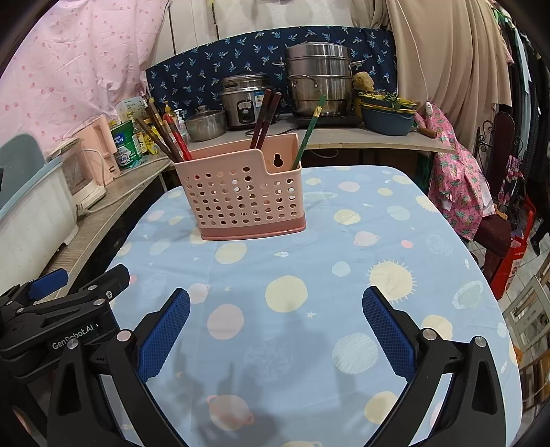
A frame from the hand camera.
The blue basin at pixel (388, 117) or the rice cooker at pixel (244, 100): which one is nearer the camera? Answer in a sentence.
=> Between the blue basin at pixel (388, 117) and the rice cooker at pixel (244, 100), the one closer to the camera is the blue basin.
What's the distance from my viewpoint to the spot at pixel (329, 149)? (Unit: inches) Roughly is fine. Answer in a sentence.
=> Measured from the camera, the spot at pixel (329, 149) is 25 inches away.
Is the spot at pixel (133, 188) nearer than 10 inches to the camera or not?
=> No.
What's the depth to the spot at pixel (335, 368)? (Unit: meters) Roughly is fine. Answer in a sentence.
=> From where the picture was taken, the spot at pixel (335, 368) is about 0.18 meters away.
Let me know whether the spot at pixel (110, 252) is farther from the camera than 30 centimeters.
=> Yes.
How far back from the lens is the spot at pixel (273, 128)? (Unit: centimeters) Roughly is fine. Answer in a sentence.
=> From the lens, the spot at pixel (273, 128) is about 84 centimeters away.
